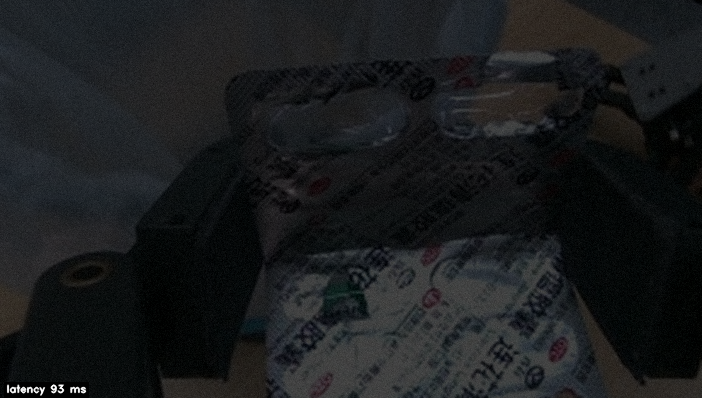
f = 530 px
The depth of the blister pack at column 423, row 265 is 10.5 cm.
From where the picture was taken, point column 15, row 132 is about 17.5 cm away.
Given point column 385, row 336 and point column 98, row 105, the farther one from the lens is point column 98, row 105.
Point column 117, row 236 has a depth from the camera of 14.8 cm.
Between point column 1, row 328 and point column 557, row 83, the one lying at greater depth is point column 1, row 328.
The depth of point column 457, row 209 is 10.5 cm.
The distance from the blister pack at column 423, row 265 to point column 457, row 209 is 1.3 cm.
